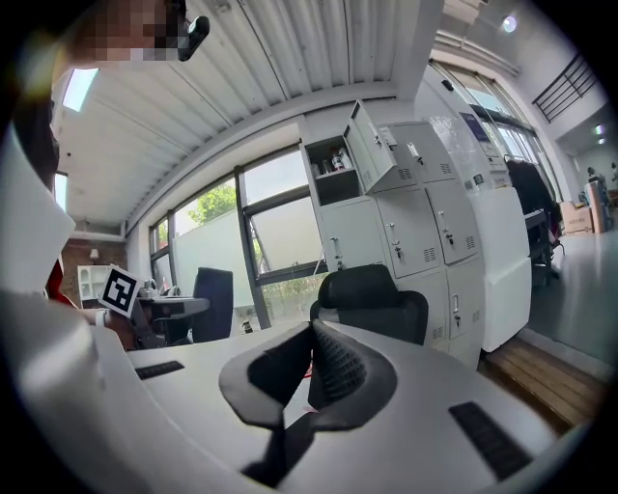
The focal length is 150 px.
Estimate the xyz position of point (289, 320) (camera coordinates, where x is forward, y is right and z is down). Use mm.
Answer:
(1615, -249, 844)

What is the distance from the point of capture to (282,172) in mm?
1682

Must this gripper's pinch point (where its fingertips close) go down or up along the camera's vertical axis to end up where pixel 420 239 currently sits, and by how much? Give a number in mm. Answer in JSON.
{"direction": "up", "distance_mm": 102}

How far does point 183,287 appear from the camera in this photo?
6.485ft

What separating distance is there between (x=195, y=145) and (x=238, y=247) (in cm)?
156.7

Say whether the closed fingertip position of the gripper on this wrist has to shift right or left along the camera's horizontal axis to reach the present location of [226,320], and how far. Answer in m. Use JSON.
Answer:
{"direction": "left", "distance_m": 0.162}

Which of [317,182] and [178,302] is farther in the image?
[317,182]

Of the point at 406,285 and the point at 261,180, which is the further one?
the point at 261,180

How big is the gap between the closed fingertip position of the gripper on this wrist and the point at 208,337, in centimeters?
25.8

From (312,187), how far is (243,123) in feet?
4.923

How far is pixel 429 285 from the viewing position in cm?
62.4

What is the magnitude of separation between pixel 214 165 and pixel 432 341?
8.955 ft

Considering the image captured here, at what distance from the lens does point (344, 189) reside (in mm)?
949

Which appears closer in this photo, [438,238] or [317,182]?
[438,238]

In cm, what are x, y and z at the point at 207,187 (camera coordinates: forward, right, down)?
(190.1, -160.4, -96.1)

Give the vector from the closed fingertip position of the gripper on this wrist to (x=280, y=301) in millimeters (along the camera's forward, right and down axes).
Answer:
(1520, -339, 554)

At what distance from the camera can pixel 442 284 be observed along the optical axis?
60.6 cm

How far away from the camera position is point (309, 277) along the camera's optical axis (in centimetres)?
155.6

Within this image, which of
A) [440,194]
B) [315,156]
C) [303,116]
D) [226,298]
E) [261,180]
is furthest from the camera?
[261,180]

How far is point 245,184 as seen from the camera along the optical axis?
1.783 metres

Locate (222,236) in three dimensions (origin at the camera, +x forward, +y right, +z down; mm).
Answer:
(1784, -1174, -167)

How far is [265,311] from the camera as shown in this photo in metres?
1.627

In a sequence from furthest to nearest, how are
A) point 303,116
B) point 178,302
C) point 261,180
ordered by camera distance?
point 261,180, point 303,116, point 178,302

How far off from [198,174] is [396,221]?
7.828 feet

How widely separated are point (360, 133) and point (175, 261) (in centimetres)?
311.8

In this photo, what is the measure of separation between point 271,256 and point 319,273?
1.969 feet

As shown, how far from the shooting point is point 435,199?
0.626 metres
